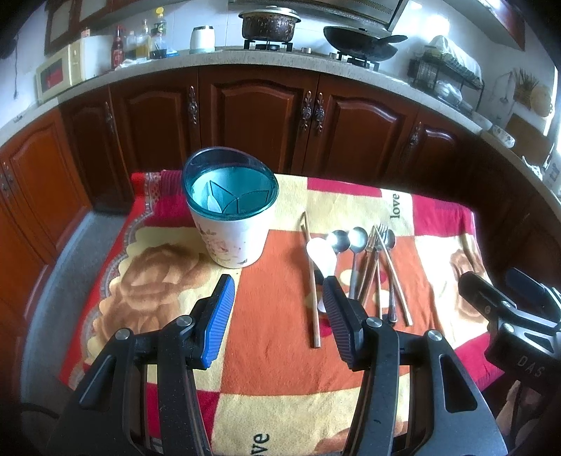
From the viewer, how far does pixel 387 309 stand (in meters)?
0.288

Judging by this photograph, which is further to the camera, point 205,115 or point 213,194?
point 205,115

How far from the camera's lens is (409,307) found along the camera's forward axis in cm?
28.9

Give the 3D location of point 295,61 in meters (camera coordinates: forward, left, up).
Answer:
(0.511, -0.057, 0.515)

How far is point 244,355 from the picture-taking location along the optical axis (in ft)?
0.751

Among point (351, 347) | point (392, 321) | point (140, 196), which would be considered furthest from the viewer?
point (140, 196)

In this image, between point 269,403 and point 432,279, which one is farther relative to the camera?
point 432,279

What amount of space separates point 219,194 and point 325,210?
0.653 ft

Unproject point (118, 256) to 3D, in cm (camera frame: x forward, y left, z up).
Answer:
(30.3, 27.9, -4.7)

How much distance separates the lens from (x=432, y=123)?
619mm

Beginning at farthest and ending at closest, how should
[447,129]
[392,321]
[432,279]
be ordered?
[447,129] > [432,279] > [392,321]

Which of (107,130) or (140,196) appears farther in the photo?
(107,130)

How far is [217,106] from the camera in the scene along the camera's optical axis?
0.637 meters

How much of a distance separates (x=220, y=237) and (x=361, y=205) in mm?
284

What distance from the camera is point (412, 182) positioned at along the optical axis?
82.3 cm

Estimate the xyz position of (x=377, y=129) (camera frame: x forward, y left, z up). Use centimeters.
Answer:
(67.8, -37.3, 37.0)

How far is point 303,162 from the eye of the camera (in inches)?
31.49

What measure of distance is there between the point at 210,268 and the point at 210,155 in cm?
16.5

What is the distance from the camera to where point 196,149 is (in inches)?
29.83

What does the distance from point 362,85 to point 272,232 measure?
598 mm

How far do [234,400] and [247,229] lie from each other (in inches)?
8.02

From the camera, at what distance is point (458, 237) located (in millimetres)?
403

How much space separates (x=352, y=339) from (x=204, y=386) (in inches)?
8.51
